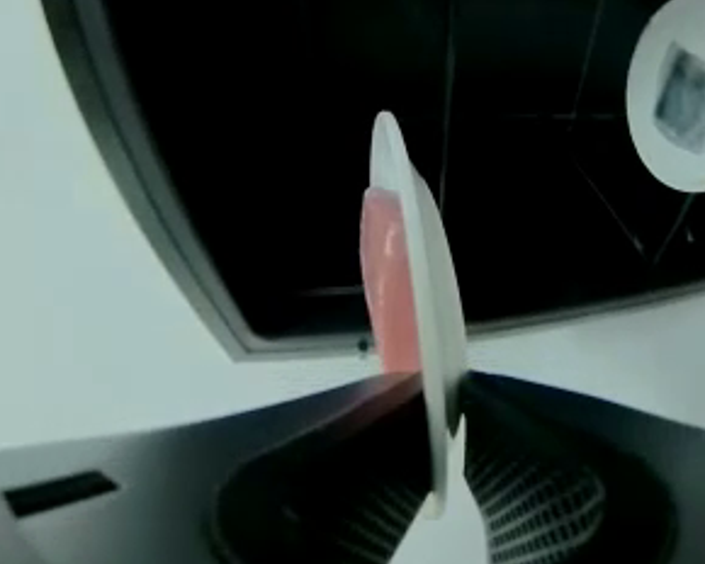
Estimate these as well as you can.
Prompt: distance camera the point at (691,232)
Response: The point at (691,232) sits about 278 millimetres away.

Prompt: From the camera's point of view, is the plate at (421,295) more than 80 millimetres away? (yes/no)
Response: yes

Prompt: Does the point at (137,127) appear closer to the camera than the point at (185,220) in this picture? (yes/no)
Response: yes

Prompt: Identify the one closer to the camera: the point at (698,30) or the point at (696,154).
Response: Going with the point at (698,30).

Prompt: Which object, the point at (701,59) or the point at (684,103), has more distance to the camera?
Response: I'd go with the point at (684,103).

